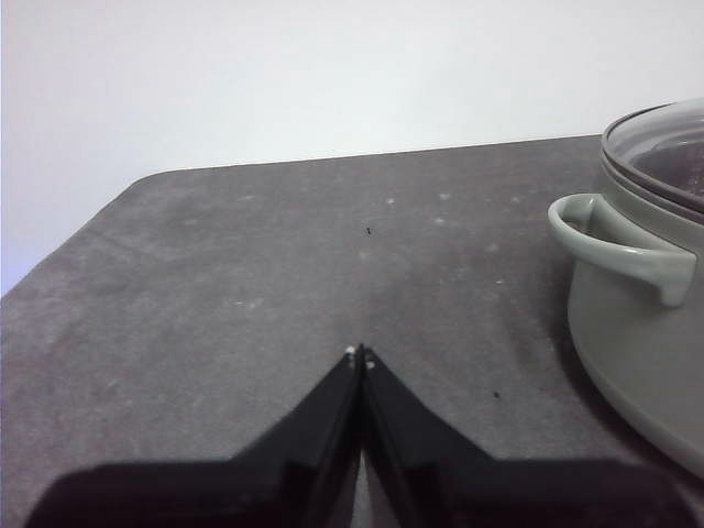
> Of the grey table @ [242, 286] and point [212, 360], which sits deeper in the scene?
the grey table @ [242, 286]
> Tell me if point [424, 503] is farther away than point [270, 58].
no
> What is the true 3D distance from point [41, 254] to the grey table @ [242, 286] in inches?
~21.8 inches
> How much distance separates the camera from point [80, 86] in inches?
~27.4 inches
